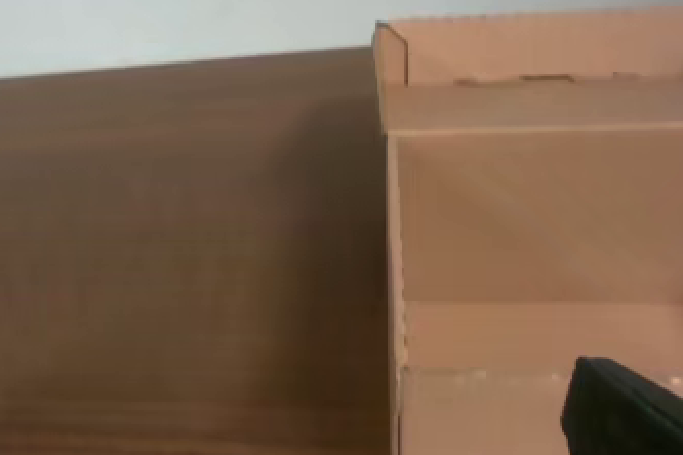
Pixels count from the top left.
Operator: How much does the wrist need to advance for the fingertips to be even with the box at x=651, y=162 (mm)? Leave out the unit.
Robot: 183
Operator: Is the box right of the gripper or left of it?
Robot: right
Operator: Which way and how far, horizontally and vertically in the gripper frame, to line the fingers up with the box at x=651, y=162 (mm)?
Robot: right: 170, then down: 54
